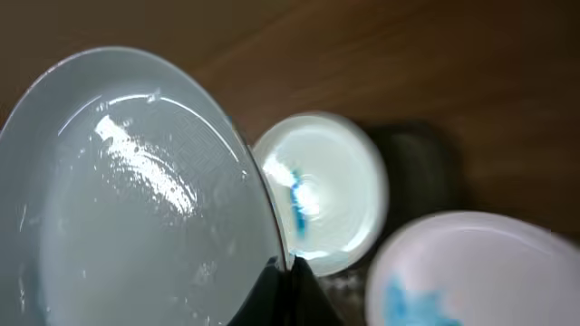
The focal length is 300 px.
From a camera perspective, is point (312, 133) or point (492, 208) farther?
point (312, 133)

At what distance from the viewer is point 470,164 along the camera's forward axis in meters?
0.277

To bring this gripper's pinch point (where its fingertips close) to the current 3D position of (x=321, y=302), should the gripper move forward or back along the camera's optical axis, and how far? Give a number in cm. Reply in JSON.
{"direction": "back", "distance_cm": 3.1}

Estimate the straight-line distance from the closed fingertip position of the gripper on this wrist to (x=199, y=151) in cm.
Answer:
5.3

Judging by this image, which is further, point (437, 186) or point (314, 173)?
point (314, 173)

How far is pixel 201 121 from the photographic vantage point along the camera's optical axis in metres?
0.109

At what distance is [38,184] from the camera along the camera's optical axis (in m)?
0.143

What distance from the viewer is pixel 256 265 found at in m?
0.102

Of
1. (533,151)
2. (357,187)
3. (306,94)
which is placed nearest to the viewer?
(533,151)

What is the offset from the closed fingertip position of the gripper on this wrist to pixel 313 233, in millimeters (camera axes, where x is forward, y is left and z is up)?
(256, -31, -50)

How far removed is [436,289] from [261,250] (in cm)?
23.8

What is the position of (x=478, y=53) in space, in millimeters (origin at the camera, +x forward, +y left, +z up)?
(292, -191, 108)

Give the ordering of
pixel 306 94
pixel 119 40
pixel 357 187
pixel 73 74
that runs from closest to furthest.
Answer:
pixel 73 74 < pixel 357 187 < pixel 306 94 < pixel 119 40

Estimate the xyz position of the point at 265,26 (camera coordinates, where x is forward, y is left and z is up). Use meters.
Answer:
(0.473, 0.036, 0.218)

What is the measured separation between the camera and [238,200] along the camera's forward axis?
0.103m

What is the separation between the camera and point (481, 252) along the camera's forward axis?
252mm

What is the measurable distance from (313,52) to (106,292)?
36.9 cm

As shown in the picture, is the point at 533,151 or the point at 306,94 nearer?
the point at 533,151

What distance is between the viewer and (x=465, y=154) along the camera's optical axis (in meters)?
0.281

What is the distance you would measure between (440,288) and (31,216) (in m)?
0.306

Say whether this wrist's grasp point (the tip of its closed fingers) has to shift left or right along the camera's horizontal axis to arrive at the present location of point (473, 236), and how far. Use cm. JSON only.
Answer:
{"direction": "right", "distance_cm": 16.4}

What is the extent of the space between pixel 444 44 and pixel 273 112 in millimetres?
228

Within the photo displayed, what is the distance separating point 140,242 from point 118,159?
0.037m

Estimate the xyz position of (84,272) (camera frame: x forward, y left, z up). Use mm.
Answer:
(135, 94, -51)

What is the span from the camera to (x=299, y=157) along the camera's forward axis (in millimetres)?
371

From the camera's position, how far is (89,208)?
133 mm

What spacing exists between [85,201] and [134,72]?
0.216 feet
